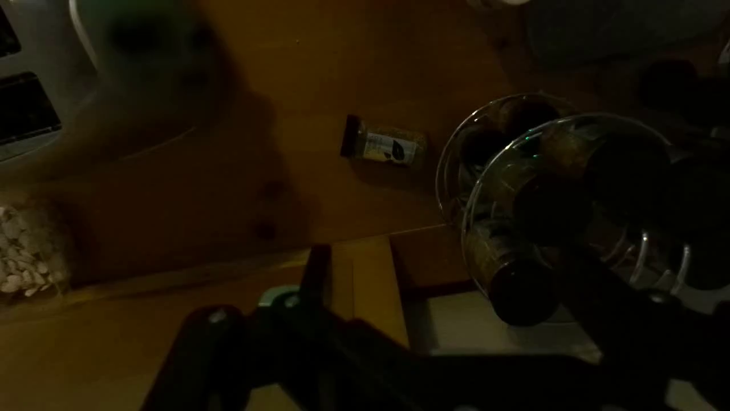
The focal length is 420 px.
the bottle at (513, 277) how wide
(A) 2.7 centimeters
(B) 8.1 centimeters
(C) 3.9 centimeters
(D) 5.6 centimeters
(C)
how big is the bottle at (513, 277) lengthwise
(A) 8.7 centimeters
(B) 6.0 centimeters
(A)
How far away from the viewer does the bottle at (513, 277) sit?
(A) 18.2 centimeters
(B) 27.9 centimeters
(B)
